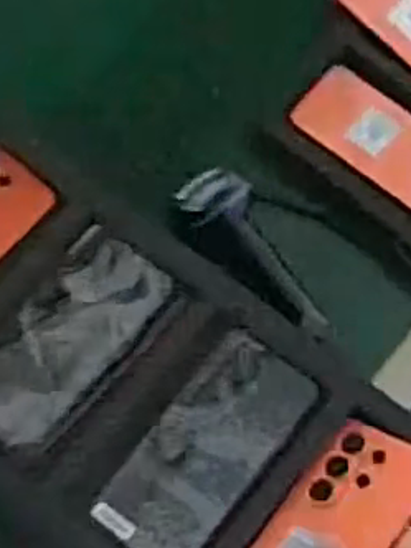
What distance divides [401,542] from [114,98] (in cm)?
55.5

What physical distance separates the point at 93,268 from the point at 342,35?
1.298ft

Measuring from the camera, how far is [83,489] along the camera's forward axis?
0.640 m

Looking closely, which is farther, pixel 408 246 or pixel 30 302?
pixel 408 246

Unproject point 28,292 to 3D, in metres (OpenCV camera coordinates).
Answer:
(-0.129, 0.014, 0.688)

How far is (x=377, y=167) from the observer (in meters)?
0.901

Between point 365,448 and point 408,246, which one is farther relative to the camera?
point 408,246

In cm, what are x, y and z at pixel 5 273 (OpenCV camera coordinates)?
(-14.7, -0.1, 69.8)

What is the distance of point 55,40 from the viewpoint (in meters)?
1.016

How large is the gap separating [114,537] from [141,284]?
7.06 inches

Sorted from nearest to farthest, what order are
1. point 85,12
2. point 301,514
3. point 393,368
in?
point 301,514 → point 393,368 → point 85,12

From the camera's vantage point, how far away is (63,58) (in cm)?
100.7

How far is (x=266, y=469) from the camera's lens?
650mm

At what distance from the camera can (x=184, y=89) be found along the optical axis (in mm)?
951

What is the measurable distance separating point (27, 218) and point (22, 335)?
9.2cm

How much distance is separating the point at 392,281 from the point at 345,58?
22.3 cm

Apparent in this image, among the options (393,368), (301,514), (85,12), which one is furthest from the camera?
(85,12)

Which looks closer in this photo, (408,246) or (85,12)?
(408,246)

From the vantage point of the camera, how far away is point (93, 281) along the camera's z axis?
2.254ft

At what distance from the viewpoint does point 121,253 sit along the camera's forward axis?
696mm

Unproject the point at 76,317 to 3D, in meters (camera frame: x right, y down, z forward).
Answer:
(-0.092, 0.031, 0.677)

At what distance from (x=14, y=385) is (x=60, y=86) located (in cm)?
43.0

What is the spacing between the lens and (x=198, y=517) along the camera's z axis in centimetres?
63.8
